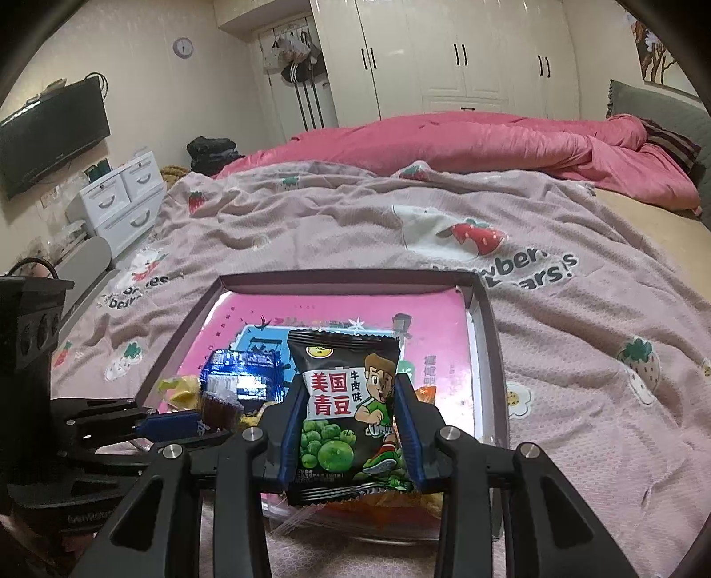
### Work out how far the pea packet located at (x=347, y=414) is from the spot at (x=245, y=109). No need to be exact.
326 centimeters.

